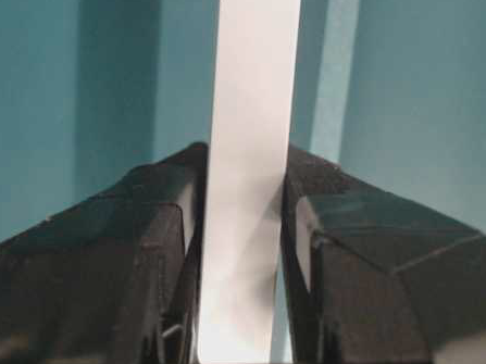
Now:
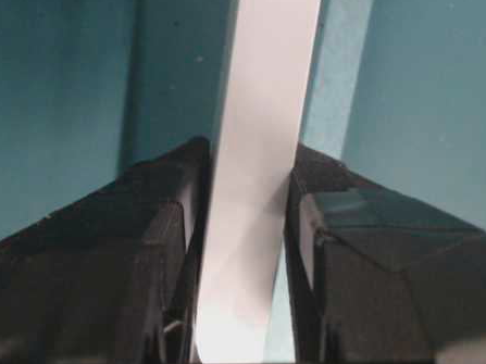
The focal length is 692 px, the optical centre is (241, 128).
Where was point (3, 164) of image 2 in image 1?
[113, 133]
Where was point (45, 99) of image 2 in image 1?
[139, 86]
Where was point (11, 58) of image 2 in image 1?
[115, 60]
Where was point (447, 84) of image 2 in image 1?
[415, 56]
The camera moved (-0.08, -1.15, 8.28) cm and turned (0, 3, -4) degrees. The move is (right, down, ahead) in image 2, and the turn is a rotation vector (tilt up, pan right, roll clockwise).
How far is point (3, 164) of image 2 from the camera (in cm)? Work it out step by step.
Same point in image 1: (113, 133)
Lens distortion: small
With the camera's turn undone = (113, 133) rotated by (0, -3, 4) degrees = (75, 123)
Disparity in x = 75 - 3 = 72 px
Pixels from centre = 75 - 241 = -166 px
Depth = (focal length * move right - pixels from centre * move ahead) / disparity = (692 * (-0.08) - (-166) * 8.28) / 72 = (-55.36 - (-1374.48)) / 72 = 1319.12 / 72 = 18.3 cm
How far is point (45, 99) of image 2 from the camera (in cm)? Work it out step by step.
Same point in image 1: (139, 86)
Lens distortion: small
With the camera's turn undone = (139, 86) rotated by (0, -3, 4) degrees = (105, 77)
Disparity in x = 105 - 45 = 60 px
Pixels from centre = 105 - 241 = -136 px
Depth = (focal length * move right - pixels from centre * move ahead) / disparity = (692 * (-0.08) - (-136) * 8.28) / 60 = (-55.36 - (-1126.08)) / 60 = 1070.72 / 60 = 17.8 cm
